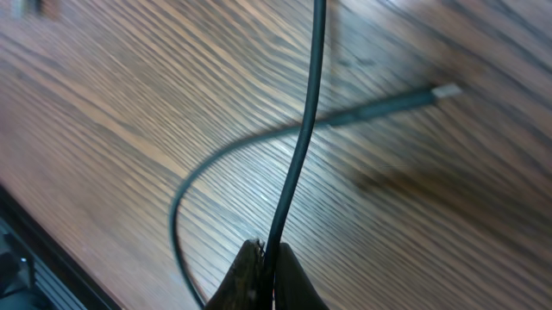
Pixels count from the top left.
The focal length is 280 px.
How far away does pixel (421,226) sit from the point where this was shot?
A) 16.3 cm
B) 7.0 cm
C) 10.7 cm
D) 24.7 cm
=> C)
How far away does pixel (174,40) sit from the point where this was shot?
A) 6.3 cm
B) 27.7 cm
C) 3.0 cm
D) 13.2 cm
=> D)
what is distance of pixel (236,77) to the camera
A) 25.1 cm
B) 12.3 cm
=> B)
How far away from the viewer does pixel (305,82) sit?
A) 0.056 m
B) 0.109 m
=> B)
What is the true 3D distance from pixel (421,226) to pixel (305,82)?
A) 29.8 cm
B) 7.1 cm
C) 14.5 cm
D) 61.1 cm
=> B)
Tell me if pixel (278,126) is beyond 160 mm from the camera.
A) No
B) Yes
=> A)
